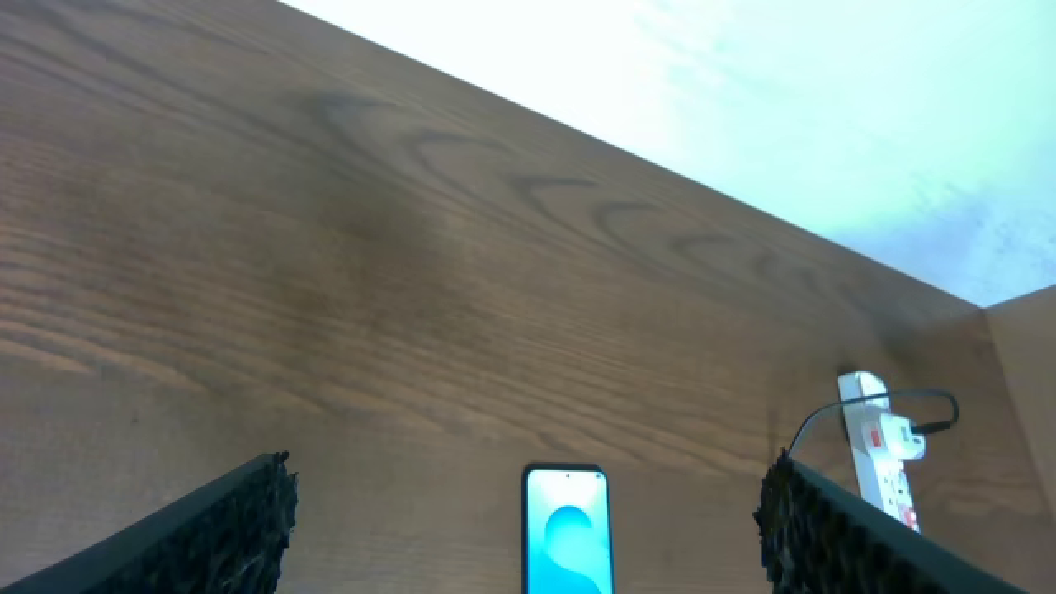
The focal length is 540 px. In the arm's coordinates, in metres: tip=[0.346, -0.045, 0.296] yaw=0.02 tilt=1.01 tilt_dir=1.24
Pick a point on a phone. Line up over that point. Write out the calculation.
Phone: pixel (566, 528)
Where the gripper would land: (301, 539)
Gap right in the image ≈ 0.189 m
Gap up in the image ≈ 0.011 m
Image right, in the arm's axes = (cos(yaw), sin(yaw)) = (cos(0.02), sin(0.02)) = (1.000, 0.020)
Image up, in the arm's axes = (-sin(yaw), cos(yaw)) = (-0.020, 1.000)
Move = gap right × image right + gap up × image up = 0.189 × (1.000, 0.020) + 0.011 × (-0.020, 1.000) = (0.189, 0.015) m
New position = tip + move = (0.346, -0.045) + (0.189, 0.015) = (0.535, -0.030) m
Length of the move = √(0.189² + 0.015²) = 0.190 m
Lined up before the move (within 0.02 m)? 0.190 ≥ 0.02, so no
